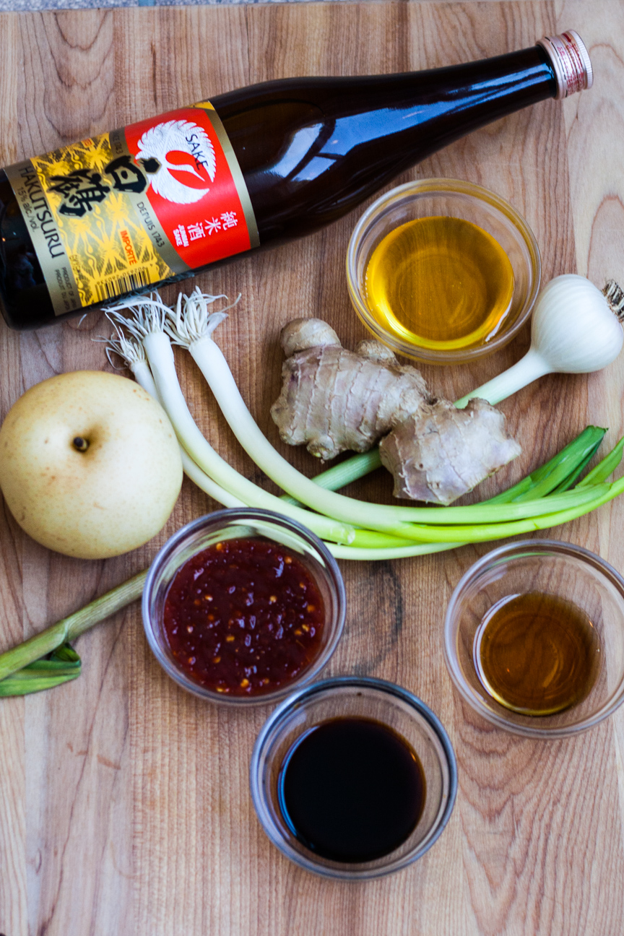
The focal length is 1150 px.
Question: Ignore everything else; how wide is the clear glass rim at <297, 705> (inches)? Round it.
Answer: 4 in.

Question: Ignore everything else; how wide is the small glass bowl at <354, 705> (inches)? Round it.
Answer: 4 in.

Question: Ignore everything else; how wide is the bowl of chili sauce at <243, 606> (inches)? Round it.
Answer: 4 in.

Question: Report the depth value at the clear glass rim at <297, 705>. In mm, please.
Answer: 524 mm.

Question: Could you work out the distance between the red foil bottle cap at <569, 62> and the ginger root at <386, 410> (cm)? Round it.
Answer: 19 cm.

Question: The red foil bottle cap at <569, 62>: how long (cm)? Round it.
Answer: 3 cm.

